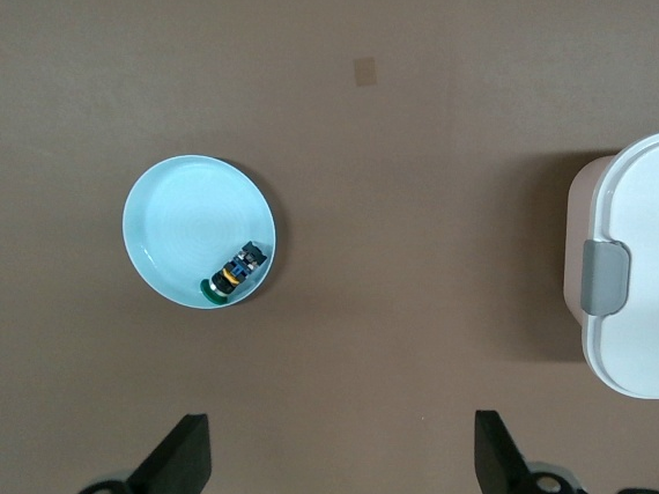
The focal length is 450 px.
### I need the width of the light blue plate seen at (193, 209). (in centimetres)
18.3 centimetres, roughly.

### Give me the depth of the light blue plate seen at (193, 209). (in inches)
I'd say 21.3 inches.

